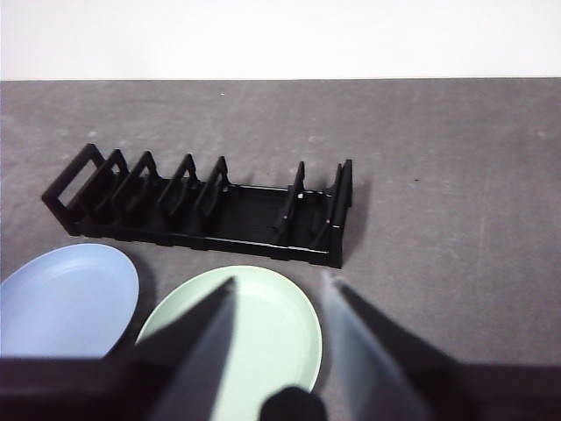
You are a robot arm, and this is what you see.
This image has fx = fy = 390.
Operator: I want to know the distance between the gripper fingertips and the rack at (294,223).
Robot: Approx. 40 cm.
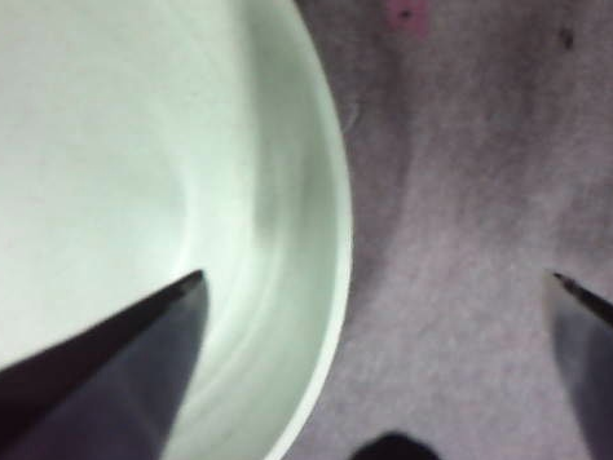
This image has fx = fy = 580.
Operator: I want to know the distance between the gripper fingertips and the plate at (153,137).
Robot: Approx. 7 cm.
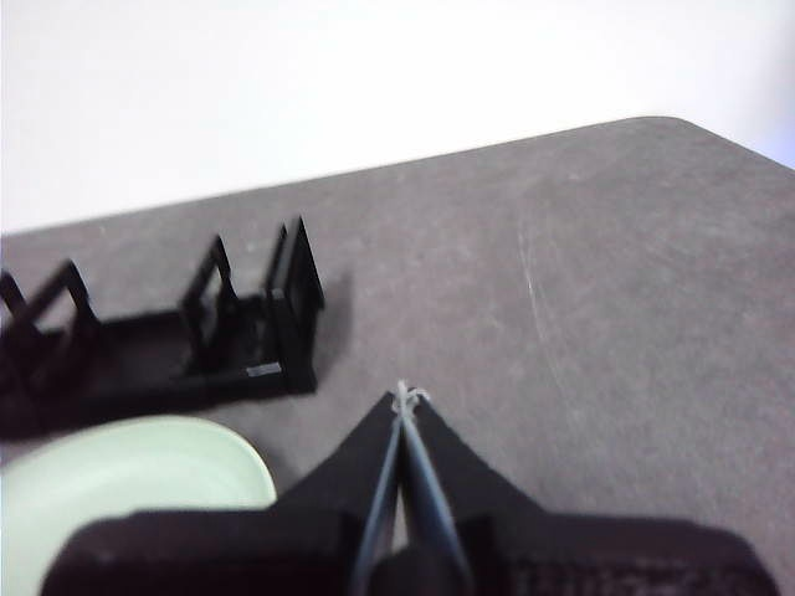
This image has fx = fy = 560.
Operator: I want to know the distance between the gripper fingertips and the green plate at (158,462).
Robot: Approx. 26 cm.
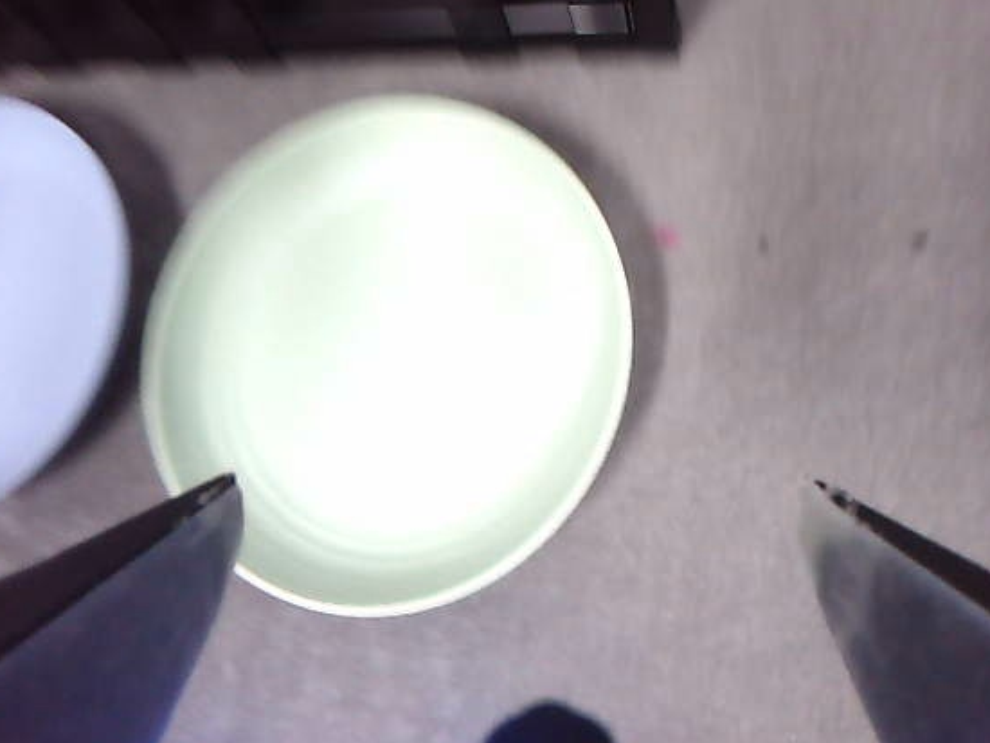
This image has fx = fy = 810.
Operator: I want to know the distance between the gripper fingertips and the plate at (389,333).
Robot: Approx. 22 cm.
